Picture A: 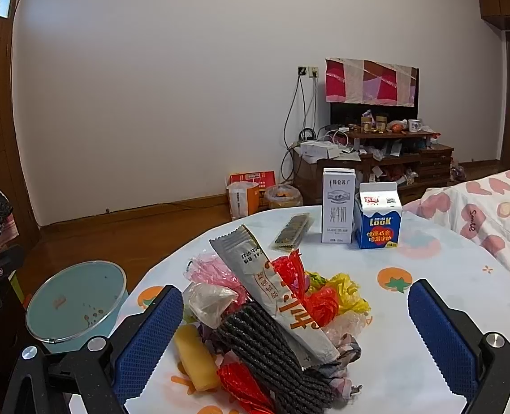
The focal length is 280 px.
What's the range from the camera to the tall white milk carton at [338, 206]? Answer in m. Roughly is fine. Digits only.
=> 0.45
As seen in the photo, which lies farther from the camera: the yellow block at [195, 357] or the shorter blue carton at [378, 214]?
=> shorter blue carton
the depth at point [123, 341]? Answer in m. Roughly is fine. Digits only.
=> 0.07
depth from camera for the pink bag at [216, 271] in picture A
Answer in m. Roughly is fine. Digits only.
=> 0.28
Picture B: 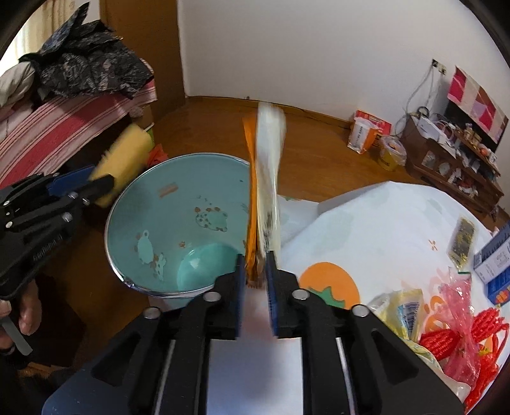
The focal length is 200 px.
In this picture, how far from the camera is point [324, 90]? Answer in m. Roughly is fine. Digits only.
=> 1.48
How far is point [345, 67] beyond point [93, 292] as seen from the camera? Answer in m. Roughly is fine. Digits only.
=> 0.59
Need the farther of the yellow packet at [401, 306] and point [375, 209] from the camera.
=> point [375, 209]
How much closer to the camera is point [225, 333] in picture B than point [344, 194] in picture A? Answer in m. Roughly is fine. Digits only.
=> 0.38
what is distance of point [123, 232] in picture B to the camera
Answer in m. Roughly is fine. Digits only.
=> 0.23
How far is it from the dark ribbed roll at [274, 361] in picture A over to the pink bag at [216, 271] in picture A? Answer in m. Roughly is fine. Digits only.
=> 0.12
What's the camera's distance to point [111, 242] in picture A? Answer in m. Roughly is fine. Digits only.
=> 1.80
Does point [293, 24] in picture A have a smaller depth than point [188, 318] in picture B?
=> no
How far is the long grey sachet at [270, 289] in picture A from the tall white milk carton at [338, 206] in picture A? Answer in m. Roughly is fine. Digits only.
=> 0.29
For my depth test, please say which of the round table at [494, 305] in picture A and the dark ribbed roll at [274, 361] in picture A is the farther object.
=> round table
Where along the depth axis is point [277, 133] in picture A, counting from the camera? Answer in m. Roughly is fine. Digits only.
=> 2.16
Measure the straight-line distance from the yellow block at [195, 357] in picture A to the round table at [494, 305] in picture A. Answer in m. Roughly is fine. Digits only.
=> 0.38
